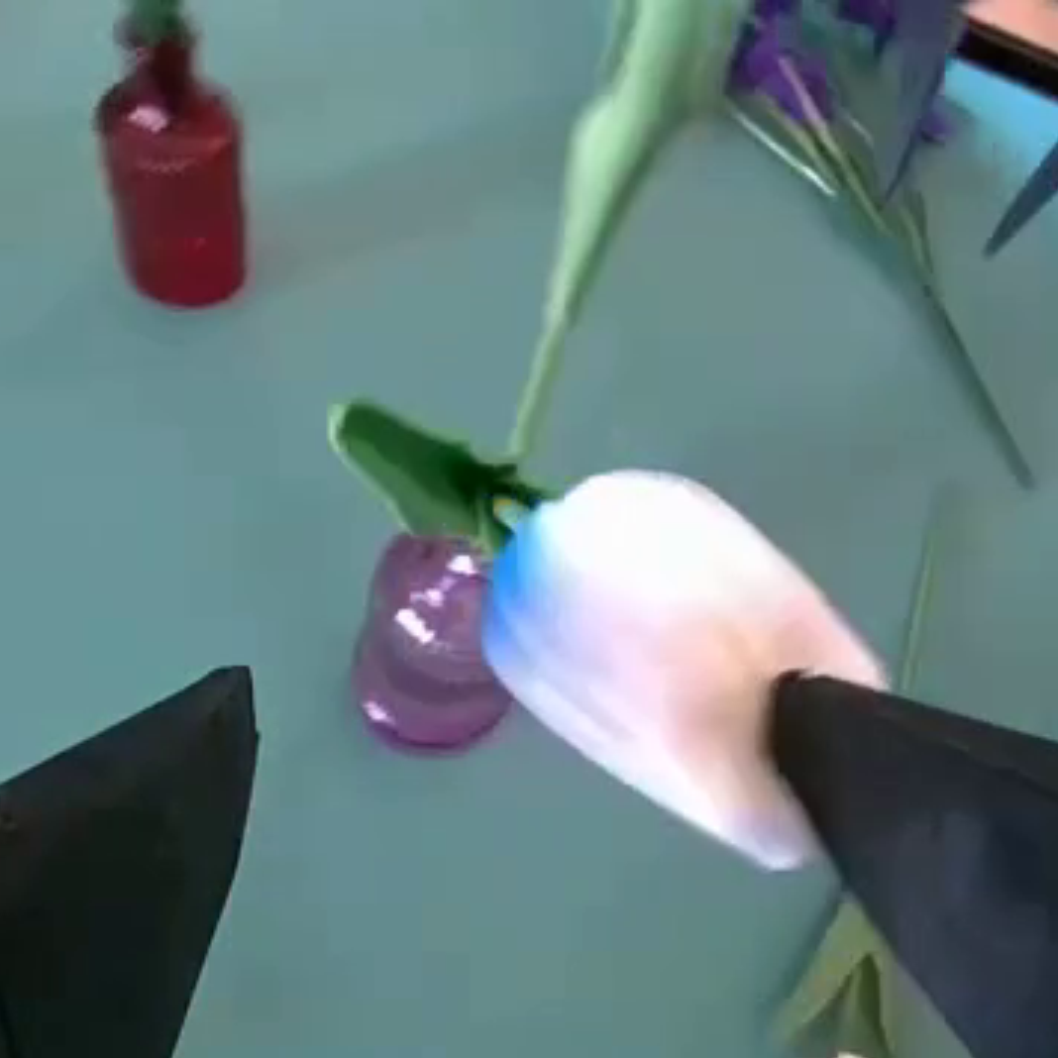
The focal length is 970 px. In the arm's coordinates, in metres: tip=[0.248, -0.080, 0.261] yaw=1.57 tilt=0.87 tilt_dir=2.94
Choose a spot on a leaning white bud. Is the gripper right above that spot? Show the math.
Leaning white bud: pixel (711, 741)
Going straight down, the gripper lands at: (341, 954)
Error right in the image ≈ 0.020 m
Error up in the image ≈ 0.000 m
Image right, in the arm's axes = (cos(yaw), sin(yaw)) = (cos(1.57), sin(1.57)) = (0.001, 1.000)
Image up, in the arm's axes = (-sin(yaw), cos(yaw)) = (-1.000, 0.001)
Move = error right · image right + error up · image up = 0.020 · (0.001, 1.000) + 0.000 · (-1.000, 0.001) = (0.000, 0.020) m
Target = tip + move = (0.248, -0.080) + (0.000, 0.020) = (0.248, -0.060) m
Length of the move = √(0.000² + 0.020²) = 0.02000 m
Lined up (within 0.02 m)? 0.02000 ≥ 0.02, so no
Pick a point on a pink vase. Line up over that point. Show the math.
Pink vase: pixel (423, 643)
Going straight down, the gripper lands at: (341, 954)
Error right in the image ≈ 0.012 m
Error up in the image ≈ 0.085 m
Image right, in the arm's axes = (cos(yaw), sin(yaw)) = (cos(1.57), sin(1.57)) = (0.001, 1.000)
Image up, in the arm's axes = (-sin(yaw), cos(yaw)) = (-1.000, 0.001)
Move = error right · image right + error up · image up = 0.012 · (0.001, 1.000) + 0.085 · (-1.000, 0.001) = (-0.085, 0.012) m
Target = tip + move = (0.248, -0.080) + (-0.085, 0.012) = (0.163, -0.068) m
Length of the move = √((-0.085)² + 0.012²) = 0.086 m
Already lined up (within 0.02 m)? 0.086 ≥ 0.02, so no
